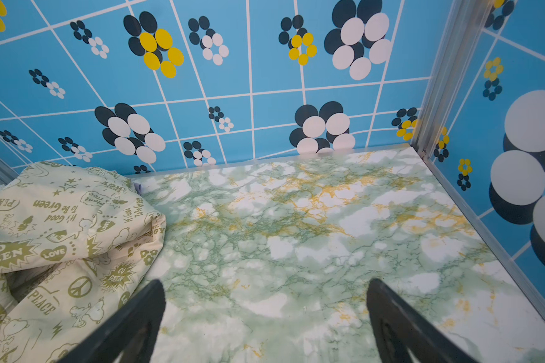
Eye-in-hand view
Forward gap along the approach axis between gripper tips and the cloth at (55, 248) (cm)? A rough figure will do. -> about 18 cm
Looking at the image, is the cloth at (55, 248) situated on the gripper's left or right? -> left
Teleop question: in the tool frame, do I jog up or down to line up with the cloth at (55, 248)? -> down
